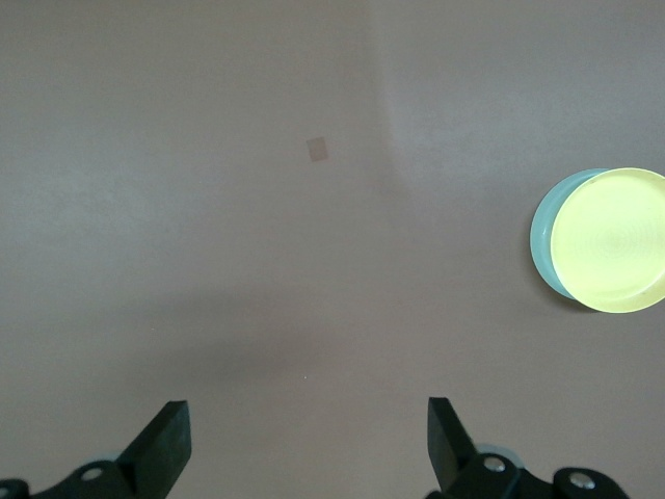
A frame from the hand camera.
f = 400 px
| camera depth of the yellow plate located at 612,239 | 53 centimetres |
| farther from lens, point 446,421 or point 415,311 | Point 415,311 |
| which farther point 461,475 or point 644,423 | Point 644,423 |
| point 295,254 distance to camera | 55 centimetres |
| sensor-to-green plate located at 543,237 distance | 52 centimetres |
